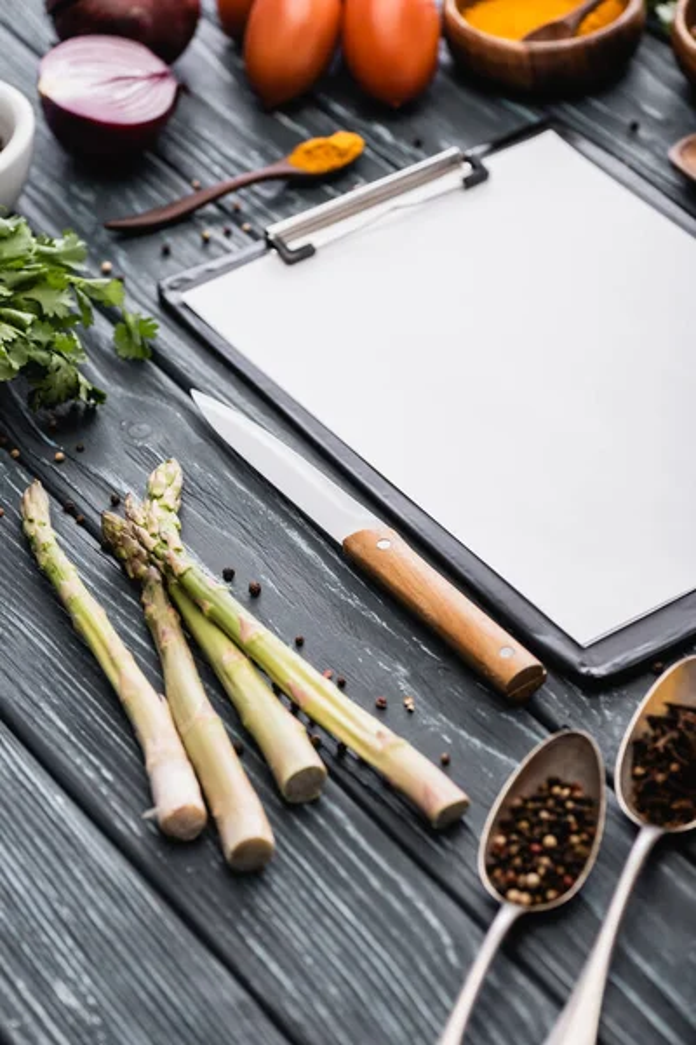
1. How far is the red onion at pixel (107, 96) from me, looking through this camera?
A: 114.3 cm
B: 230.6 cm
A: 114.3 cm
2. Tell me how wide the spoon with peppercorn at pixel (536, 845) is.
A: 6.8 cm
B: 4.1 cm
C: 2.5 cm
B: 4.1 cm
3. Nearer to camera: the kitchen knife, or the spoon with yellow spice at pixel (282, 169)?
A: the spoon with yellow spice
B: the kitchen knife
B: the kitchen knife
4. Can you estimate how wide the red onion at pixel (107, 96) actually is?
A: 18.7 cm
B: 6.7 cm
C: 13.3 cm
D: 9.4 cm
B: 6.7 cm
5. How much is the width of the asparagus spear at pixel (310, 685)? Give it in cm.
1.4 cm.
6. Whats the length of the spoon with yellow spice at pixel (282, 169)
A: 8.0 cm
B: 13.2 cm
B: 13.2 cm
